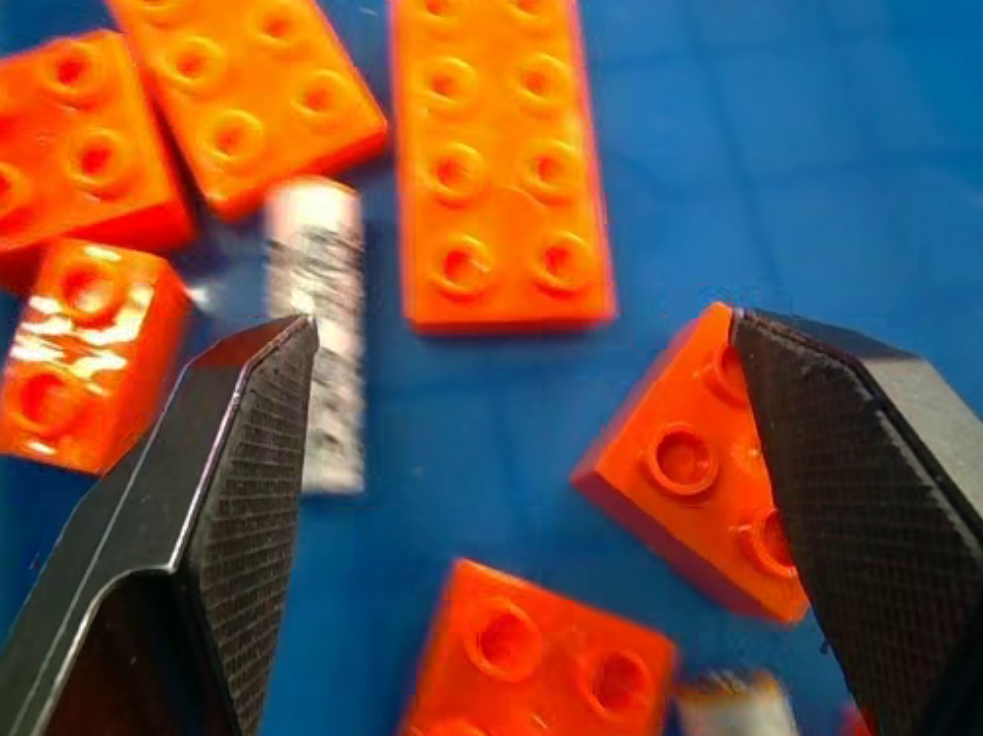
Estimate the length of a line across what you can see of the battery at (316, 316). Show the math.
Physical span ≈ 4.9 cm
Opposite edges: (313, 179), (321, 491)
Apparent span = √((321 - 313)² + (491 - 179)²) = 312 px
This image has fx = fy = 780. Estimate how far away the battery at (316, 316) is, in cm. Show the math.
Depth = focal length × physical span / apparent span = 780 × 4.9 / 312 = 12.3 cm
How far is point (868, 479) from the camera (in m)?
0.071
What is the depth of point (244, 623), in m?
0.069
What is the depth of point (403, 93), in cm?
12.8
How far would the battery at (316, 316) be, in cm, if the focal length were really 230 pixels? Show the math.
Depth = focal length × physical span / apparent span = 230 × 4.9 / 312 = 3.6 cm
